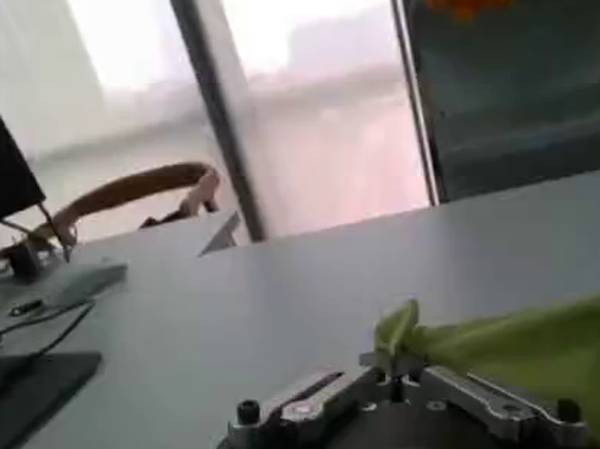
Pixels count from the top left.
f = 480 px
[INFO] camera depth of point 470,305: 37 cm
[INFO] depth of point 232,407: 34 cm
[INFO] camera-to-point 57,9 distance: 176 cm
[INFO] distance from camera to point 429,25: 132 cm
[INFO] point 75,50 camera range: 181 cm
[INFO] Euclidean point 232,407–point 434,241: 27 cm
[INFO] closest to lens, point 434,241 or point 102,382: point 102,382
